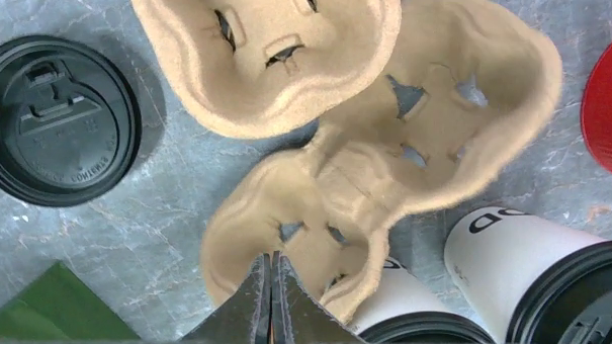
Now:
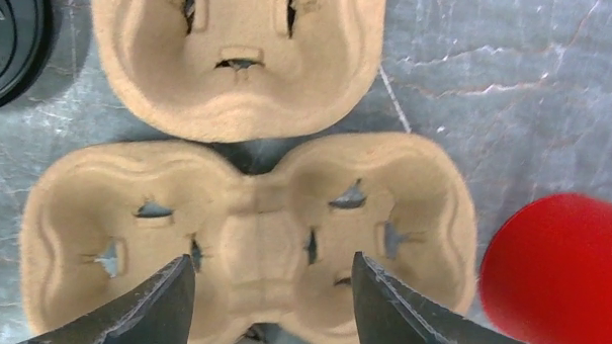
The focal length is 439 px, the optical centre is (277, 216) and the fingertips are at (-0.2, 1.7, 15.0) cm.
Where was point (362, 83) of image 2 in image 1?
[392, 25]
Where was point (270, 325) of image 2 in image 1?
[400, 229]
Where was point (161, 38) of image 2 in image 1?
[218, 68]
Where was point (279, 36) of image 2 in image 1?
[306, 15]
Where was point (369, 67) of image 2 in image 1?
[393, 8]
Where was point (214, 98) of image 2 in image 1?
[279, 95]
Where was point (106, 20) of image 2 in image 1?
[177, 78]
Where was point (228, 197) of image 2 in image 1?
[309, 170]
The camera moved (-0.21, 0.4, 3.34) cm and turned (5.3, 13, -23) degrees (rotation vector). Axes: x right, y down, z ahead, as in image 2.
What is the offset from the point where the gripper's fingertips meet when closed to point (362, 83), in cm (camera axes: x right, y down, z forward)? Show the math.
Match in image 1: (392, 25)
Lens distortion: small
Without the rotation = (392, 25) rotated by (-5.3, -13, 23) degrees = (343, 114)
Shift in y = 114 - 83 = 31 px
Pixels from centre = 114 - 216 = -102 px
Depth = (focal length * move down - pixels from centre * move ahead) / shift = (439 * 0.4 - (-102) * 3.34) / 31 = (175.6 - (-340.68)) / 31 = 516.28 / 31 = 16.7 cm
Right of the camera = (x - centre x) * depth / focal length = (362 - 277) * 16.7 / 439 = 3.2 cm
Down from the camera = (y - centre y) * depth / focal length = (83 - 216) * 16.7 / 439 = -5.1 cm
Offset = (right, down, depth) - fingertips = (3.2, -5.1, 16.7) - (-0.2, 1.7, 15.0) = (3.4, -6.8, 1.7) cm
Would the fingertips close on that exact spot? no
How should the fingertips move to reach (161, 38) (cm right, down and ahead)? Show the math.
Match in image 1: (218, 68)
Lens distortion: small
Without the rotation = (218, 68) rotated by (-5.3, -13, 23) degrees = (175, 75)
Shift in y = 75 - 38 = 37 px
Pixels from centre = 75 - 216 = -141 px
Depth = (focal length * move down - pixels from centre * move ahead) / shift = (439 * 0.4 - (-141) * 3.34) / 37 = (175.6 - (-470.94)) / 37 = 646.54 / 37 = 17.5 cm
Right of the camera = (x - centre x) * depth / focal length = (161 - 277) * 17.5 / 439 = -4.6 cm
Down from the camera = (y - centre y) * depth / focal length = (38 - 216) * 17.5 / 439 = -7.1 cm
Offset = (right, down, depth) - fingertips = (-4.6, -7.1, 17.5) - (-0.2, 1.7, 15.0) = (-4.4, -8.8, 2.5) cm
Would the fingertips close on that exact spot? no
